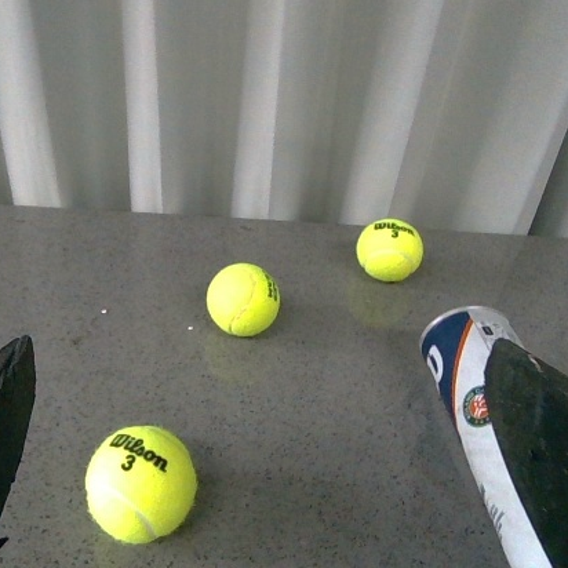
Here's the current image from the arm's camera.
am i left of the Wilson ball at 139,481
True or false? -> false
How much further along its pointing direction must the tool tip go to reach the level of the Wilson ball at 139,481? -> 12.9 centimetres or so.
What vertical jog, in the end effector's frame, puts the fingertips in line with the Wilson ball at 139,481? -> The gripper should go 20.8 centimetres down.
